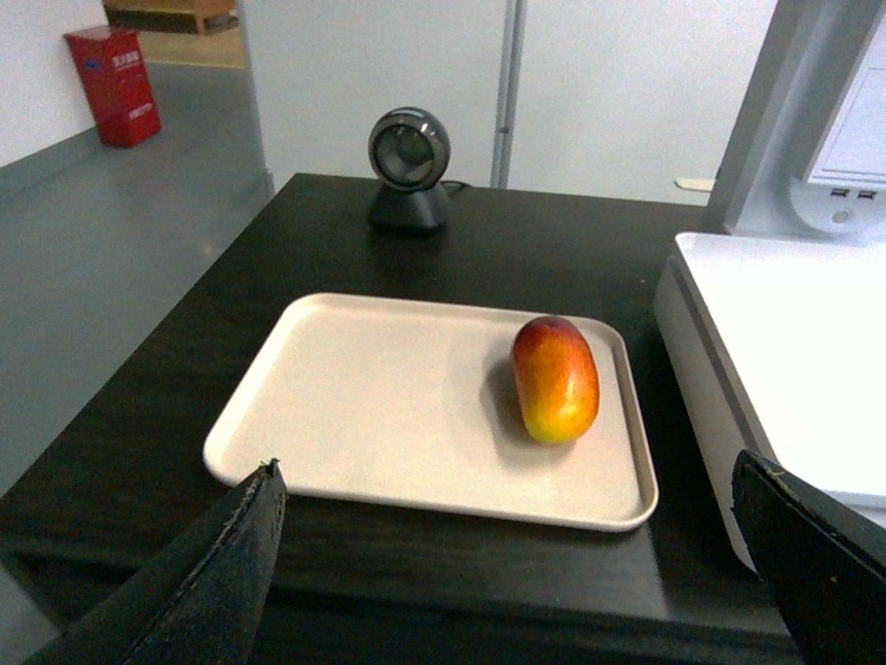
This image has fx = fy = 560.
From the wrist camera, does the mango show up left or right of the gripper?
=> Right.
So how far away from us is the mango in this picture in centimetres?
=> 38.1 centimetres.
